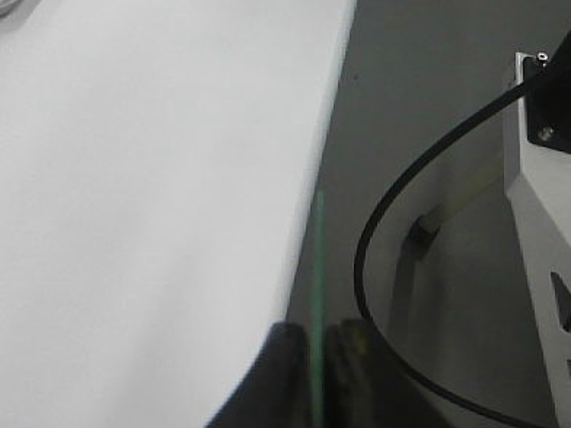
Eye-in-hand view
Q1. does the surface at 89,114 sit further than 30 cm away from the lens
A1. yes

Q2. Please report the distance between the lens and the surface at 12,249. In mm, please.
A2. I'd estimate 317 mm.

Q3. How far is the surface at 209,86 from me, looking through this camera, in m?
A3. Its depth is about 0.404 m.

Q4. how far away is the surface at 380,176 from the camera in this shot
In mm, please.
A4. It's about 1396 mm away.

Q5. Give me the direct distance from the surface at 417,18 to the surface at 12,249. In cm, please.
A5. They're about 155.8 cm apart.

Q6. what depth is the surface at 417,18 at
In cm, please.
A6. Depth: 173.0 cm.

